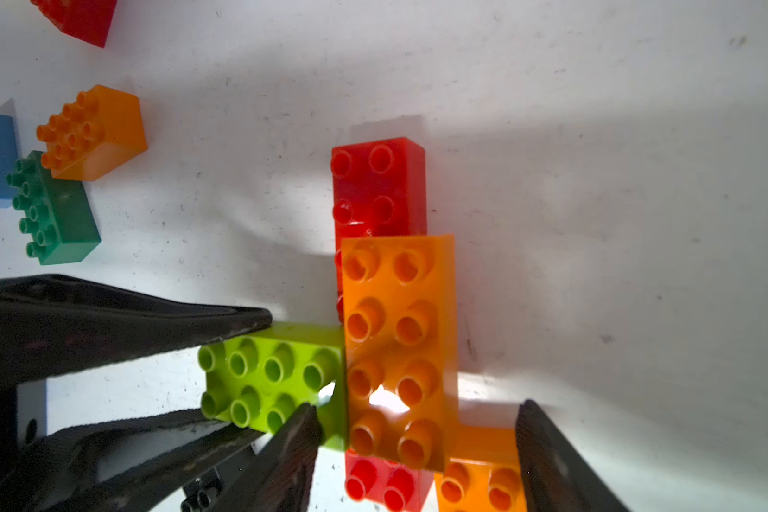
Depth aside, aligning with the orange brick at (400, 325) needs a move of 0.006 m left and 0.028 m up.
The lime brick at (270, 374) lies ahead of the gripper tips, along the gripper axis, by 0.012 m.
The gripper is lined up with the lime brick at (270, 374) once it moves 0.051 m left and 0.002 m up.
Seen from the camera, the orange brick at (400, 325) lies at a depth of 0.088 m.
